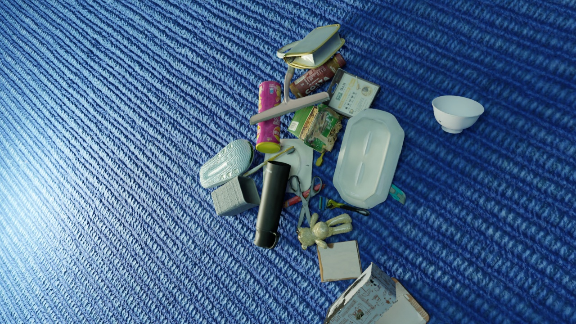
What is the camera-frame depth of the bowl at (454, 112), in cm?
100.7
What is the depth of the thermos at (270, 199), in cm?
116.6
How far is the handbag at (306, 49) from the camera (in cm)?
120.2
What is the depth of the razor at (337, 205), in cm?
112.2
